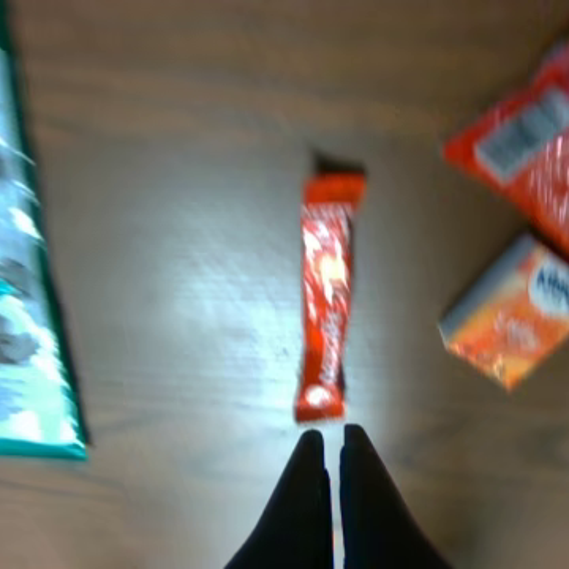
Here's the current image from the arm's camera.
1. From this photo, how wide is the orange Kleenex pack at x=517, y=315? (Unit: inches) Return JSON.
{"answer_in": 2.8}
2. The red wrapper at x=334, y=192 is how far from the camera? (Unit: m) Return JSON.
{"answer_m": 0.267}
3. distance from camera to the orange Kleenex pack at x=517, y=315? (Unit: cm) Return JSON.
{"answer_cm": 26.6}
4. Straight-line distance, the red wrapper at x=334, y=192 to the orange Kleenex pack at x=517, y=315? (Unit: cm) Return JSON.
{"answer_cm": 11.5}
